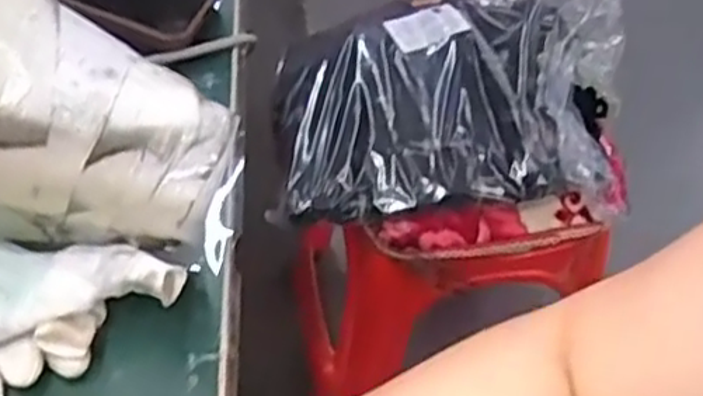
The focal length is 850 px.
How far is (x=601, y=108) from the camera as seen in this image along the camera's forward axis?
36.59 inches

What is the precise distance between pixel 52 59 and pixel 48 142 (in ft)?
0.108

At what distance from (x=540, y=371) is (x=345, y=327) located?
27.60 inches

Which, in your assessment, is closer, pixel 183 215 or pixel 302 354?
pixel 183 215

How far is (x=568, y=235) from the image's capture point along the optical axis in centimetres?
86.0

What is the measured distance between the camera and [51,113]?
1.066ft

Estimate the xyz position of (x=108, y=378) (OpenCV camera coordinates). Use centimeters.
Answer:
(-11.5, 8.5, 40.3)

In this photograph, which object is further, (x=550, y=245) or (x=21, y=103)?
(x=550, y=245)

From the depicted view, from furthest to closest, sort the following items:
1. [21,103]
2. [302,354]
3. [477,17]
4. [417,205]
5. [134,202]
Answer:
1. [302,354]
2. [477,17]
3. [417,205]
4. [134,202]
5. [21,103]

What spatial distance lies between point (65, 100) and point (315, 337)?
81.6 centimetres

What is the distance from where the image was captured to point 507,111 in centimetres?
89.0

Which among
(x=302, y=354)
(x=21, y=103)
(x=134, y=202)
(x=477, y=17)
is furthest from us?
(x=302, y=354)

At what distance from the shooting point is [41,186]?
0.353 meters

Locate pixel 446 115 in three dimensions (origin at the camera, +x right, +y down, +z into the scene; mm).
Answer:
(97, -84, 870)

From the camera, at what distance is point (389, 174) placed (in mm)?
814

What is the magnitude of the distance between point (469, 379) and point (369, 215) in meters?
0.452

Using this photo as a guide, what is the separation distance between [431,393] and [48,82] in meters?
0.201

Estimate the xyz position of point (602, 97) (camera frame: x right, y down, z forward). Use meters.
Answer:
(0.272, -0.109, 0.926)

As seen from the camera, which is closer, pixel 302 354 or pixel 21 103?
pixel 21 103

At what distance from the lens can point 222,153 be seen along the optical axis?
0.352m

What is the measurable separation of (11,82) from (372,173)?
51.6 centimetres

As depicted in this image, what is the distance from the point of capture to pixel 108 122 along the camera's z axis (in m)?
0.333

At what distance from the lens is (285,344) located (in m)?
1.115
